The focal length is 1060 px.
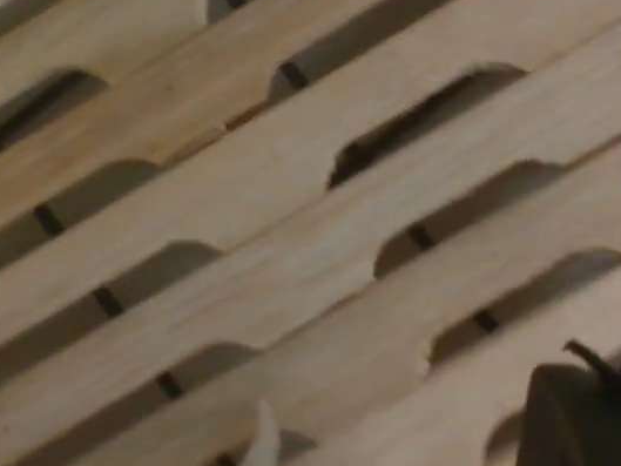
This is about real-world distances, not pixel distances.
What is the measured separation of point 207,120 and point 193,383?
0.132ft

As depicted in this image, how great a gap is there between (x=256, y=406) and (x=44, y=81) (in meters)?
0.060

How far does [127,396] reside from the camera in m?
0.158

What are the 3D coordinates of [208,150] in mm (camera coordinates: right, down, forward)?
(-16, -13, 161)

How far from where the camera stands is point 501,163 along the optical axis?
0.162 metres

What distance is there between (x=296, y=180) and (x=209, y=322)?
2.5 centimetres

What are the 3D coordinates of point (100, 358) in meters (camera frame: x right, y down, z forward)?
(-0.031, 0.019, 0.158)

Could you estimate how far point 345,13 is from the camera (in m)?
0.165

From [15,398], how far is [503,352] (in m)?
0.072

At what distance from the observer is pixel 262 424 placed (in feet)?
0.518

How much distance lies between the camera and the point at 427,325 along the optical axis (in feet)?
0.525

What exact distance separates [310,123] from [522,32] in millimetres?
35

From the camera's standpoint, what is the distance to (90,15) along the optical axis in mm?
163

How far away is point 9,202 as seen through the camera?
16.1 centimetres

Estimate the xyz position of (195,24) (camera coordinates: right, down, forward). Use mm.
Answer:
(-18, -33, 164)

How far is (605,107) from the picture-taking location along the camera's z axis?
162mm

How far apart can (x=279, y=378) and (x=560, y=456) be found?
0.059 metres

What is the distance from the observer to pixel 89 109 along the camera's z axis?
162mm
